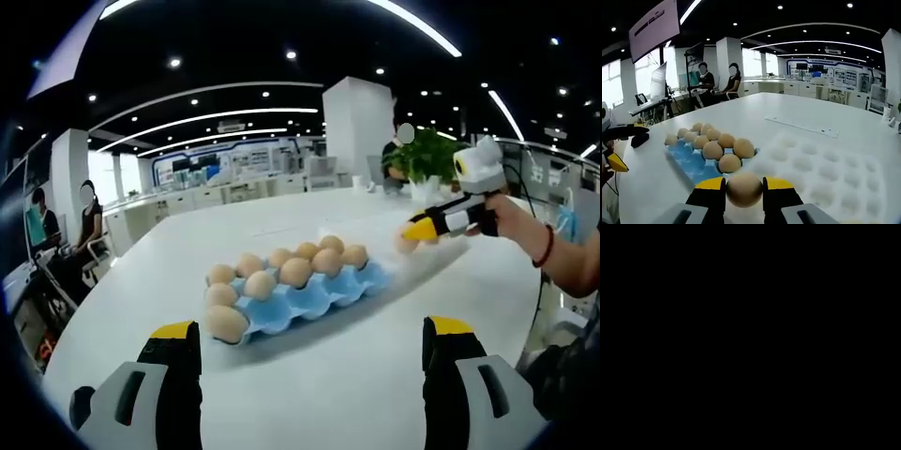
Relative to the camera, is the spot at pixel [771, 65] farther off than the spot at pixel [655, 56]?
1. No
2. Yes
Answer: 2
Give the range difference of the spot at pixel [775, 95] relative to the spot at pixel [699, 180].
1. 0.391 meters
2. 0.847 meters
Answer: 2
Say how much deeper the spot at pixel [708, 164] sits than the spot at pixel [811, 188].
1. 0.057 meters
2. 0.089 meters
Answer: 1
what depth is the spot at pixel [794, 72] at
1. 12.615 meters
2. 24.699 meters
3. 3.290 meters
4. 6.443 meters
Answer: 4
